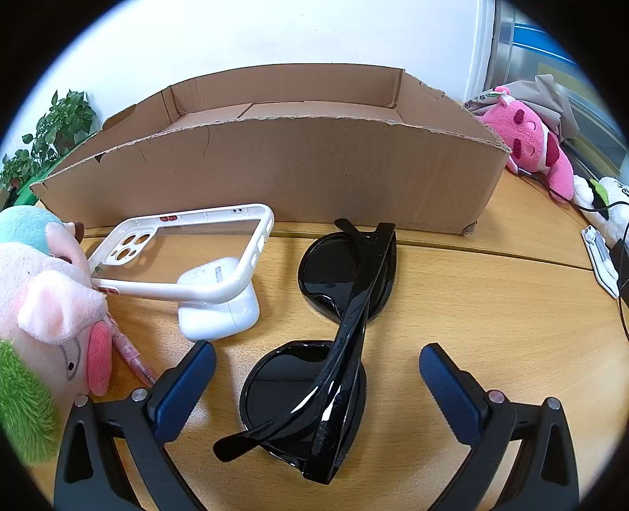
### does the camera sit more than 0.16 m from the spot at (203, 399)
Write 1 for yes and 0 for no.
0

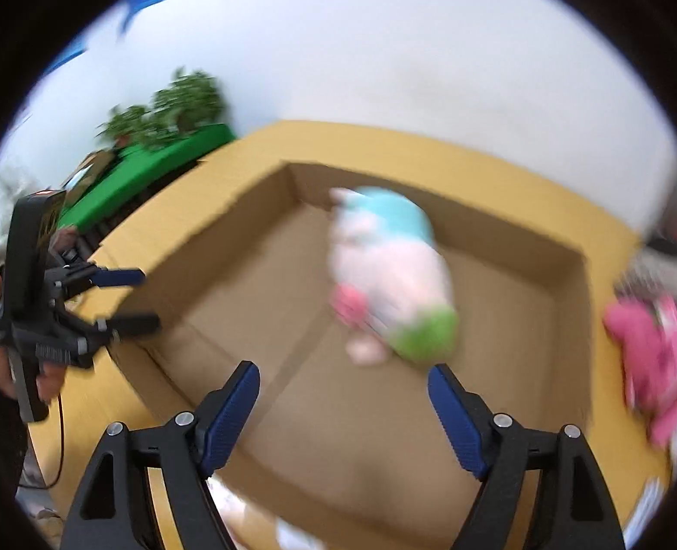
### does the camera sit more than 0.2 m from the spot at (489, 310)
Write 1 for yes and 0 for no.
1

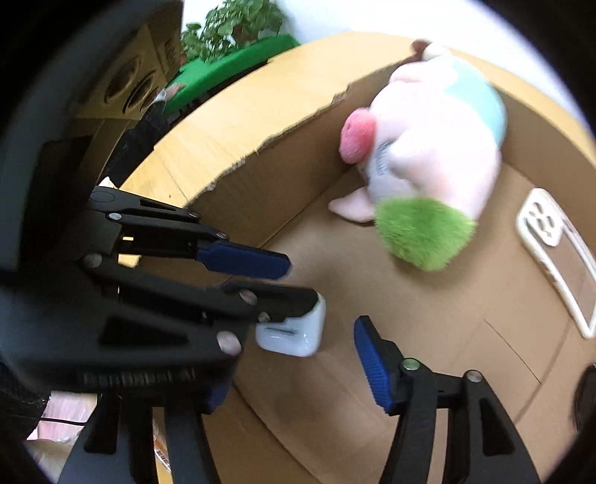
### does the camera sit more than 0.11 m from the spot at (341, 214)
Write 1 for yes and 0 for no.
1

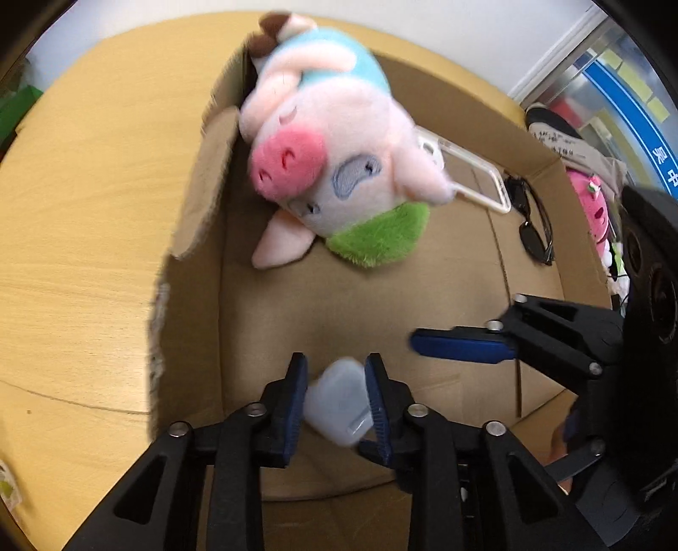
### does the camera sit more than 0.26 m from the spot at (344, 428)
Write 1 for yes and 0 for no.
0

